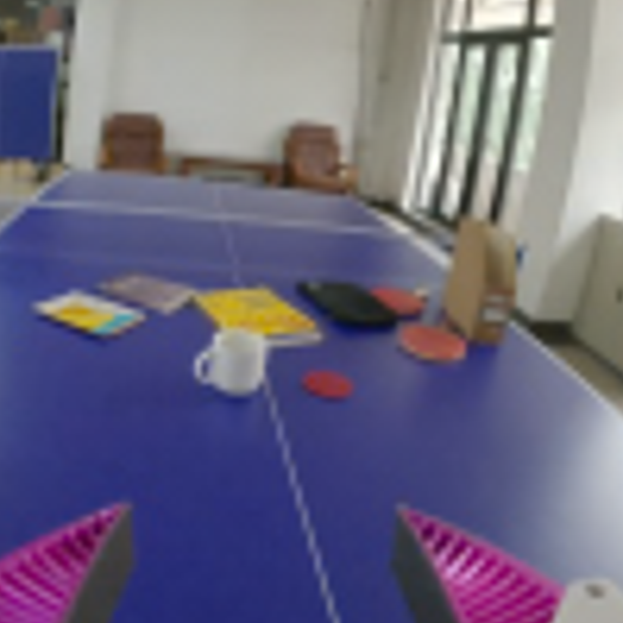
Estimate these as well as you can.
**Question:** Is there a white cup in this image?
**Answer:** yes

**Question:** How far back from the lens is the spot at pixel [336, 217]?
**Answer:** 2.43 meters

